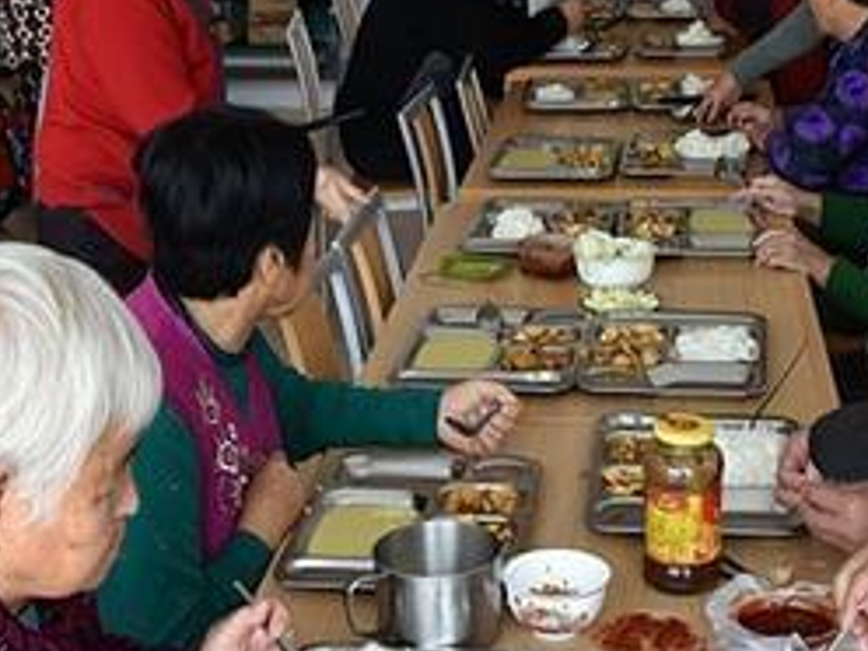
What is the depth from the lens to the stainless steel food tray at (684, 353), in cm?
228.5
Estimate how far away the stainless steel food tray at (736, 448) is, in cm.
188.3
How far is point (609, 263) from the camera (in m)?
2.645
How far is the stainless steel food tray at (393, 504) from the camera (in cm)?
198.2
